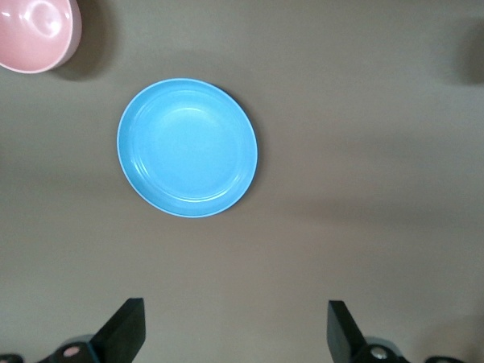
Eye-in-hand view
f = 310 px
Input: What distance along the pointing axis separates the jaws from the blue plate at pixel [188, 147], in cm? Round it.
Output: 31
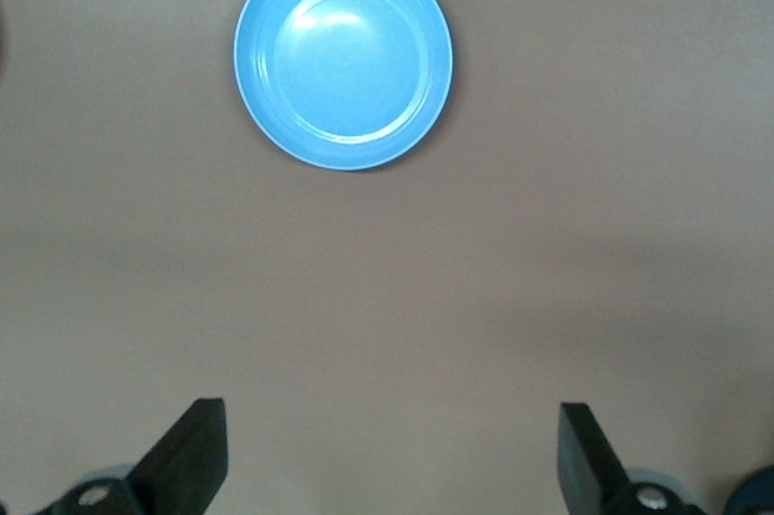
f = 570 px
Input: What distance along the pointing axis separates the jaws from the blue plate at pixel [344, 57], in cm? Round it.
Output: 39
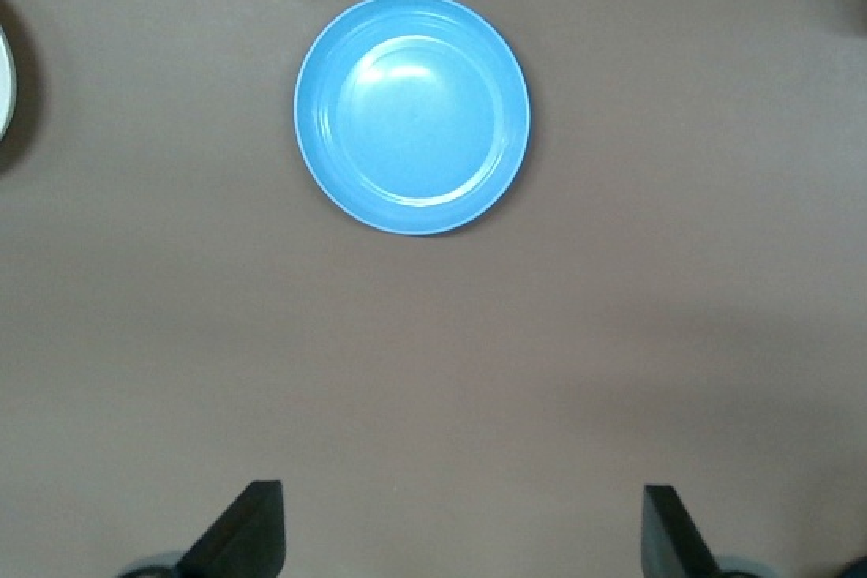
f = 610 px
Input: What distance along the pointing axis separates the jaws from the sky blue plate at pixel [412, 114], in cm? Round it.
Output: 39
